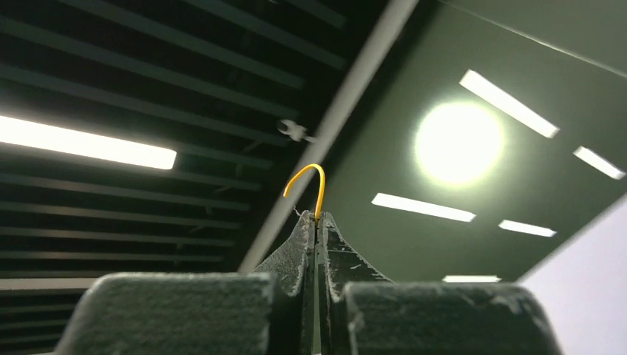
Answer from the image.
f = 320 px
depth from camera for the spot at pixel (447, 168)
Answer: 1006 mm.
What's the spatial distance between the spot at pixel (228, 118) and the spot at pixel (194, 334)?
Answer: 1256 mm.
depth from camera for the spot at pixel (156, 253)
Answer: 1575 mm.
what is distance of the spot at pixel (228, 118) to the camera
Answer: 1218 mm.
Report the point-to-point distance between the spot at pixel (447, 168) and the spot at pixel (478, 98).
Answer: 225 mm.
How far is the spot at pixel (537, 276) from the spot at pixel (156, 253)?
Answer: 1570 mm.
